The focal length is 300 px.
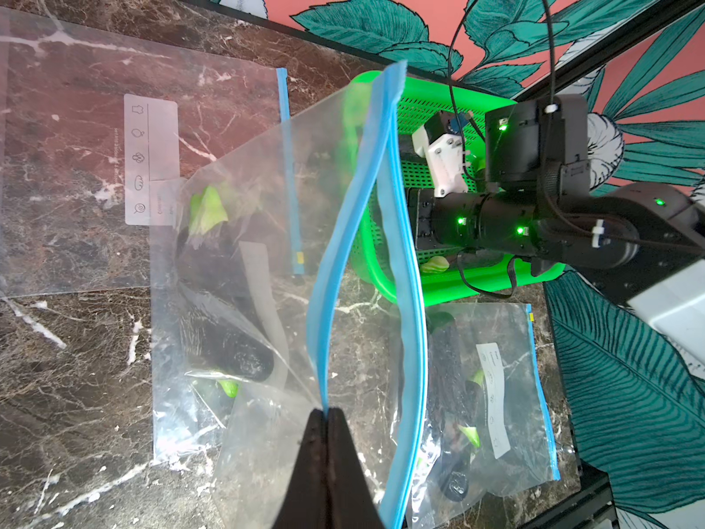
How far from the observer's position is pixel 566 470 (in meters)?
0.571

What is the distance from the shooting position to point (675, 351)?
0.540m

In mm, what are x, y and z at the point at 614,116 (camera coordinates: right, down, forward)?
(492, -263, 601)

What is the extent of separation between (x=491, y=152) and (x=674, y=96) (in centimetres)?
51.4

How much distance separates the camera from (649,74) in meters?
0.558

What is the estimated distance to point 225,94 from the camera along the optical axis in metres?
0.360

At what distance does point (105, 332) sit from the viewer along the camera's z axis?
0.872ft

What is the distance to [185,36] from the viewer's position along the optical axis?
34.4cm

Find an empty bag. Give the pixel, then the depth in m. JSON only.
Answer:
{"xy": [71, 159], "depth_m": 0.270}

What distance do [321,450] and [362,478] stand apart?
1.3 cm

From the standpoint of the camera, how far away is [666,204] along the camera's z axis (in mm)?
208

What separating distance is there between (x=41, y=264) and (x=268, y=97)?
308mm

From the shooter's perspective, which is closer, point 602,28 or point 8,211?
point 8,211

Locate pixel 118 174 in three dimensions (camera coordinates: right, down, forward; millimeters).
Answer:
(-248, -89, 289)

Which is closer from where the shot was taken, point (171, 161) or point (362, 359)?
point (171, 161)

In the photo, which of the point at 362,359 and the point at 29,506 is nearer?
the point at 29,506

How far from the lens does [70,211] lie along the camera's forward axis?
0.867ft

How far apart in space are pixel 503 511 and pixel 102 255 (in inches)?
25.06
